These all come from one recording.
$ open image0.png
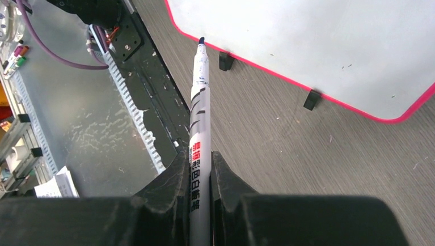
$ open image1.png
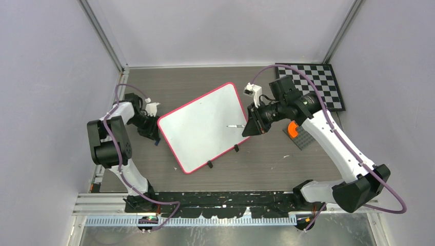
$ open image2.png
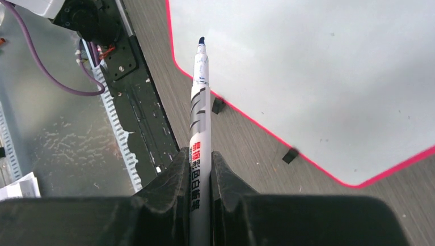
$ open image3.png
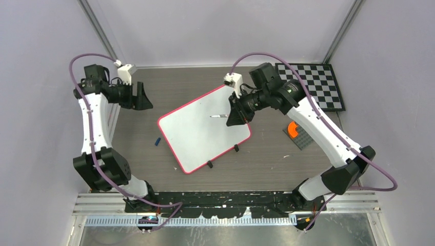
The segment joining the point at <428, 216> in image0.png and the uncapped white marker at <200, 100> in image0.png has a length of 333 millimetres.
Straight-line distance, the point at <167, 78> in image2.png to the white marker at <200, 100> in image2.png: 368 millimetres.
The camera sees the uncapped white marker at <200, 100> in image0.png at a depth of 122 millimetres.
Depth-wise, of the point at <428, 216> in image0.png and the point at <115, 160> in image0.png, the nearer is the point at <428, 216> in image0.png.
